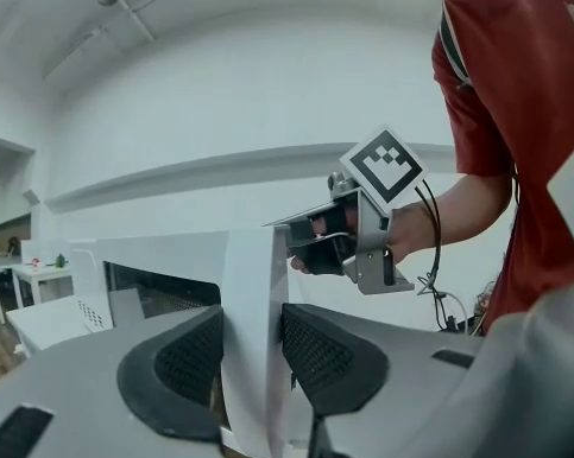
the spot at column 335, row 199 range from camera:
18 cm
3D dist the spot at column 177, row 67 to the spot at column 380, row 180:
178 cm
range to the spot at column 380, row 180:
15 cm
the spot at column 142, row 115 distance from lens:
95 cm
depth reading for the spot at column 152, row 101:
95 cm
